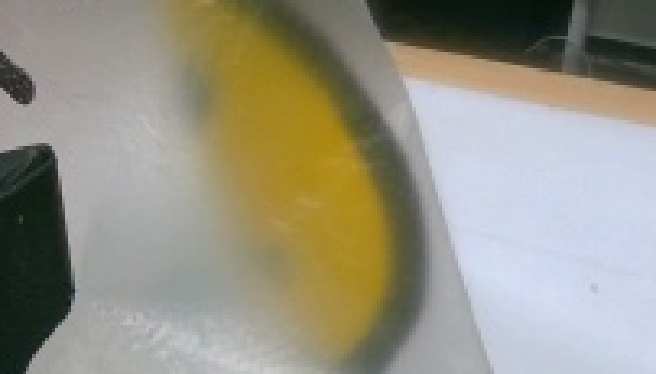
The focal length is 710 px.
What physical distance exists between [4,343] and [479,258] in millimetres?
264

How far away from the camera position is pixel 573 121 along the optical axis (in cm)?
44.5

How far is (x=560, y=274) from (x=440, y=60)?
282mm

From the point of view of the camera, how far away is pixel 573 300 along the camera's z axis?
0.30 metres

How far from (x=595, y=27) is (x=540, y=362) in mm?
1602

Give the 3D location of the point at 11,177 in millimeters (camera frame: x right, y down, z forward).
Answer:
(-36, -1, 81)

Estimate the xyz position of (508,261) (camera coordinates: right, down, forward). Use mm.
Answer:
(82, 34, 320)

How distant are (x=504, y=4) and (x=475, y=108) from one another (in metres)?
1.60

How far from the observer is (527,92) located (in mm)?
504

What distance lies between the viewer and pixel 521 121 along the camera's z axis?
1.451 ft

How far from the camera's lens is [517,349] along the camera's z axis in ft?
0.91

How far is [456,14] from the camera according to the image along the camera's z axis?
2.08 metres

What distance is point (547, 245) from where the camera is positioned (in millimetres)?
331

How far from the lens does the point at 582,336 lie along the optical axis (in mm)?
282

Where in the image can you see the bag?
(157, 82)
